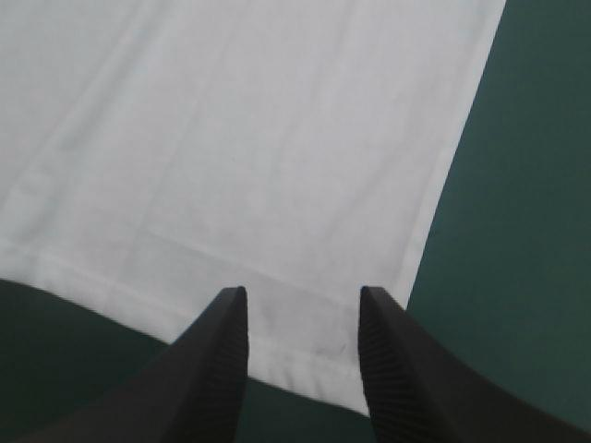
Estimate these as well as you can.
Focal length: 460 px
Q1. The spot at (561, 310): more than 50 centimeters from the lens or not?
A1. No

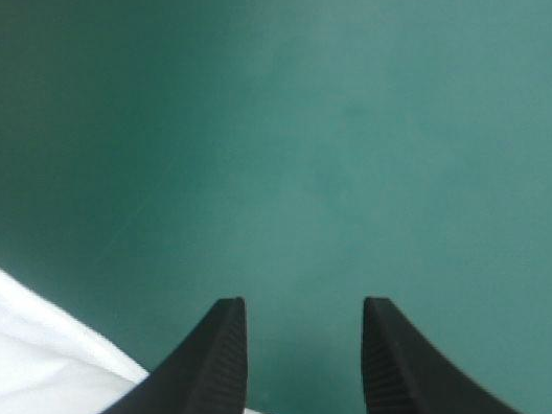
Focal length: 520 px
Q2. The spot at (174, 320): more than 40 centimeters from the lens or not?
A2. No

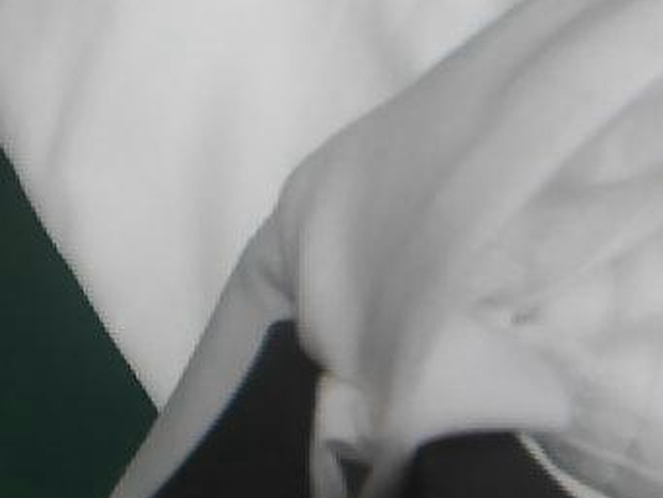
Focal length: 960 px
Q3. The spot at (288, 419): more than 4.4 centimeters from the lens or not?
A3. Yes

